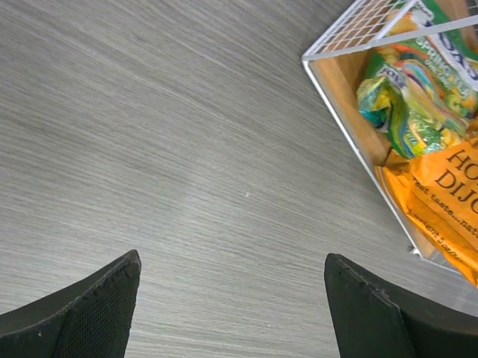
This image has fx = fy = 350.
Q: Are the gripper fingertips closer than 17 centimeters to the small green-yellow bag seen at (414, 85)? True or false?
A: false
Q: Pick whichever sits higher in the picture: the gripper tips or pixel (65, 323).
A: the gripper tips
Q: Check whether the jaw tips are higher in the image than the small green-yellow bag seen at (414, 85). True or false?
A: false
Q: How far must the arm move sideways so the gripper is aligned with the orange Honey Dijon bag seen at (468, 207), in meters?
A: right 0.230
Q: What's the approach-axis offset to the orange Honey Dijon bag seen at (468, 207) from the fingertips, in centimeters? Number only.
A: 15.0
